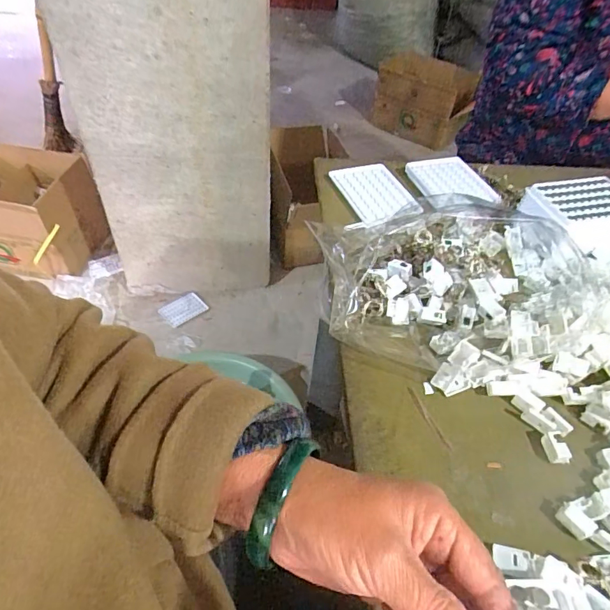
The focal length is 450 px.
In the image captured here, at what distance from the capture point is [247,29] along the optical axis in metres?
0.885

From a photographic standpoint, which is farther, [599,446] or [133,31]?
[133,31]

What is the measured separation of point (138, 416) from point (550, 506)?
34.2 cm

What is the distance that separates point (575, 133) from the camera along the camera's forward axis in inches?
32.24

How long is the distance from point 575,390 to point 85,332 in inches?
17.18

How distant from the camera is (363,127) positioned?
217.9 cm

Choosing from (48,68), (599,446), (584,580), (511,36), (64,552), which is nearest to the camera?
(64,552)

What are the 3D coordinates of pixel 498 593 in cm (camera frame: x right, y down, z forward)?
(8.9, 13.3, 20.8)

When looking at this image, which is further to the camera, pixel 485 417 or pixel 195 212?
pixel 195 212

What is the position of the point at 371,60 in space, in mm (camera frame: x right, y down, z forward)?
(363, -1341, 2486)

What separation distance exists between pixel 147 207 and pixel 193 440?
104.9 cm

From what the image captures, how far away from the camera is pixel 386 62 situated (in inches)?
81.77

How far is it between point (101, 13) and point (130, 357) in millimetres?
812

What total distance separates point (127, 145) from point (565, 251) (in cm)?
92.5

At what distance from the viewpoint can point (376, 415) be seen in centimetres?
43.0

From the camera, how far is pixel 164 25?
33.35 inches

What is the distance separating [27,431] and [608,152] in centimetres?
102.3

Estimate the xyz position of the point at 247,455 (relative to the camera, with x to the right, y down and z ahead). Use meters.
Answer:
(-0.030, 0.080, 0.240)

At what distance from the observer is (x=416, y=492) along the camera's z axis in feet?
0.754

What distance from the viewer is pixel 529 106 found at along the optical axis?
0.813 meters

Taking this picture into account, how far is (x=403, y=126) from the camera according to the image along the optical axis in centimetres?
205.1

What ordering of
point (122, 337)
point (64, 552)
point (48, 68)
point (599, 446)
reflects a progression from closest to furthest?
point (64, 552) < point (122, 337) < point (599, 446) < point (48, 68)
